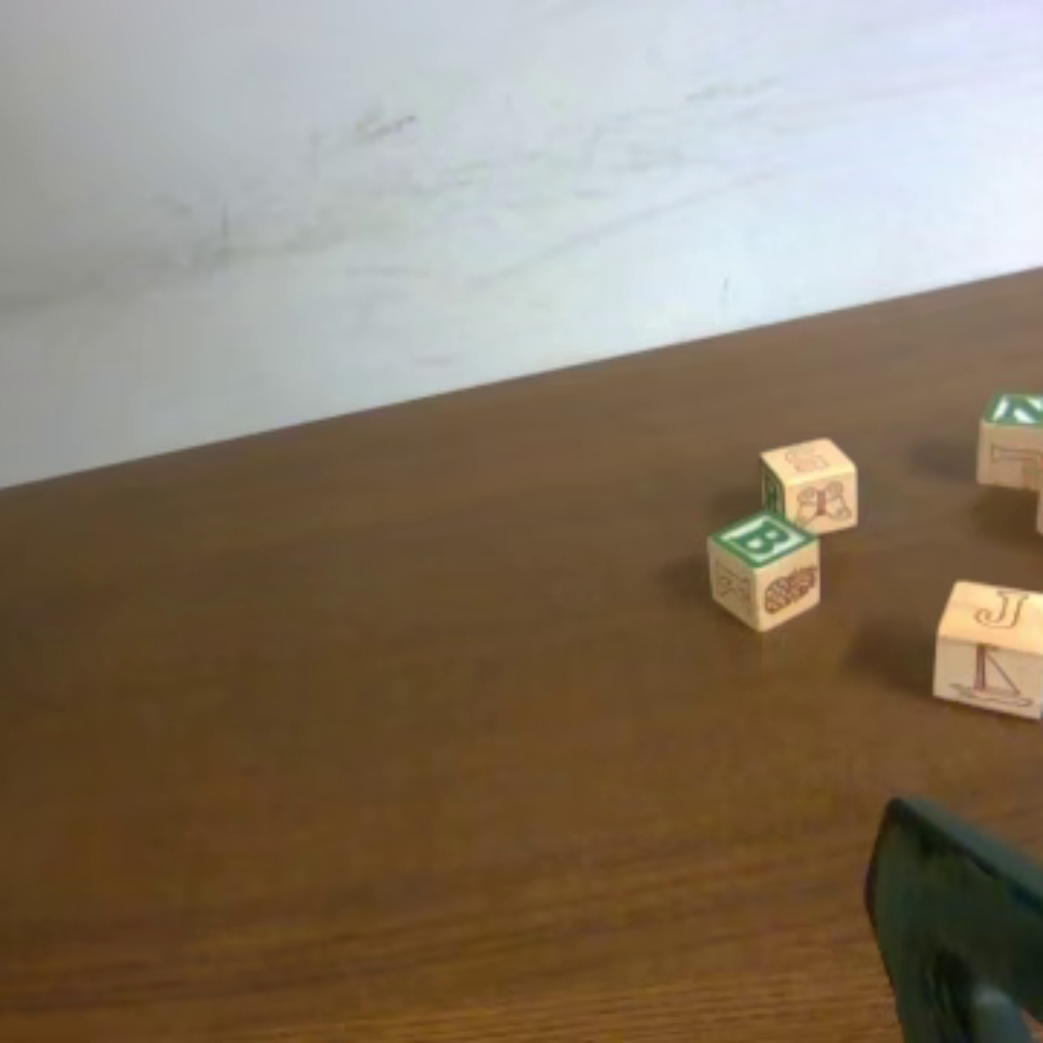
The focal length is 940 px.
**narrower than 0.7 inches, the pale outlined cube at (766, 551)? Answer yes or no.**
No.

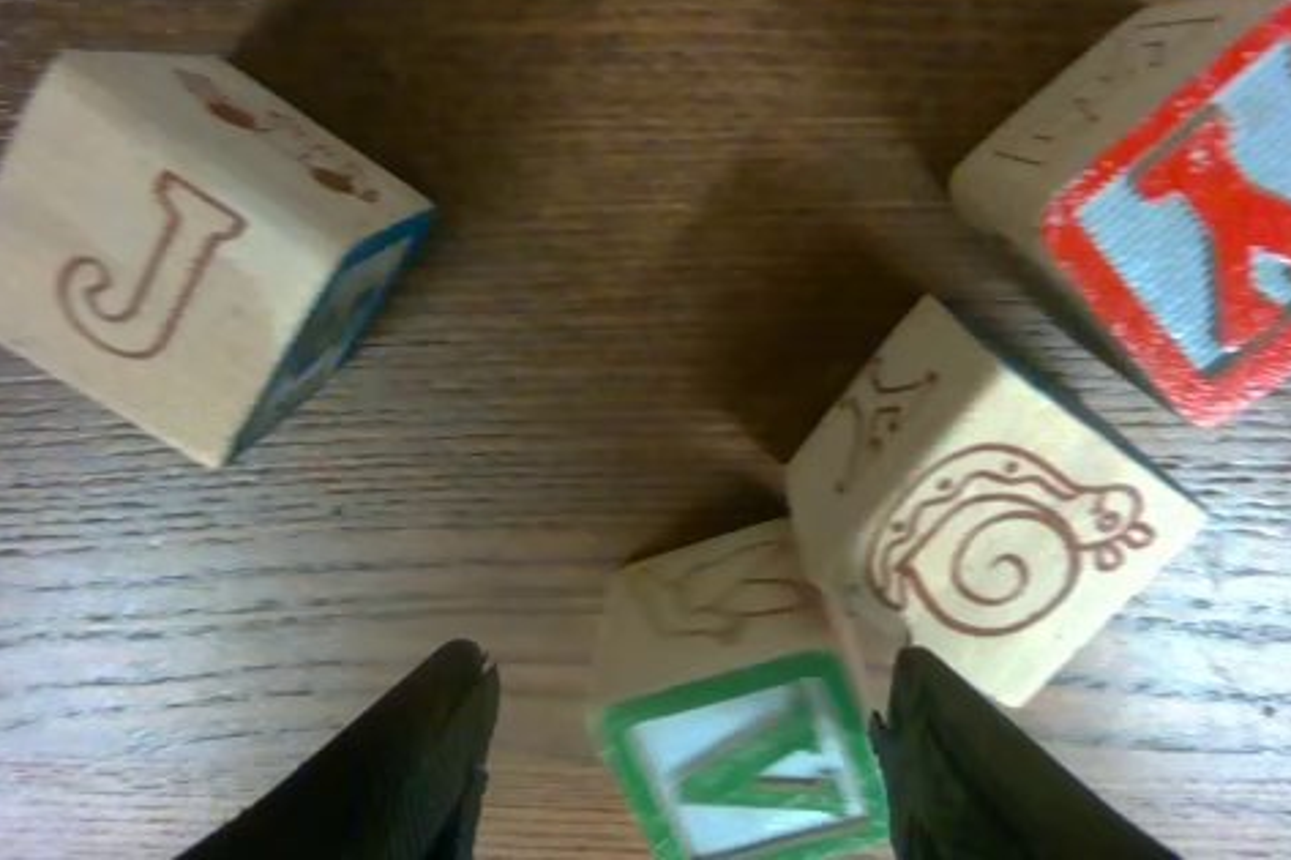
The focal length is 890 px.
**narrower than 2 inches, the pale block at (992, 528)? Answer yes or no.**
Yes.

